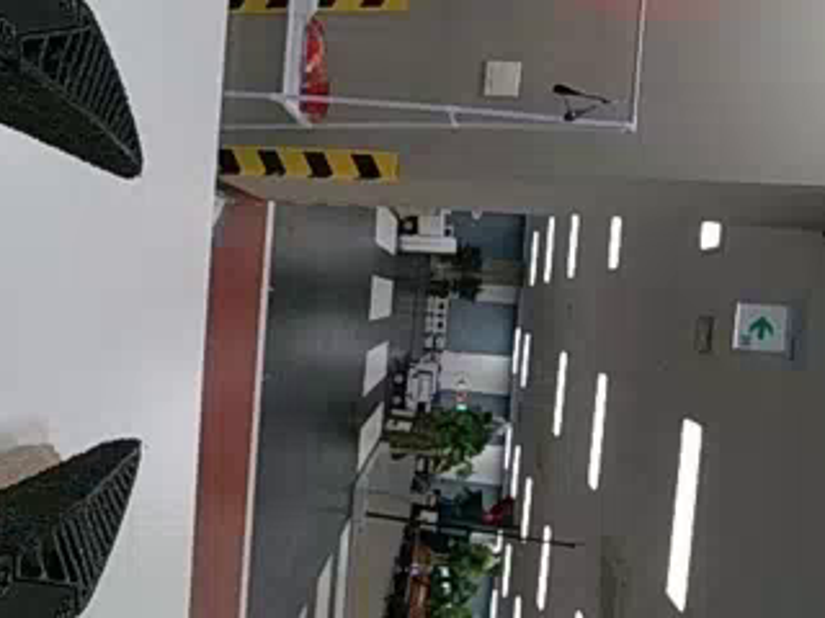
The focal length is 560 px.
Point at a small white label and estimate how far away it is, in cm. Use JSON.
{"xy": [761, 320], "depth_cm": 269.8}
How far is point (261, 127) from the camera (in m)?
2.14
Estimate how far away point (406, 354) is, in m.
11.40
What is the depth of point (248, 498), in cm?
332.5
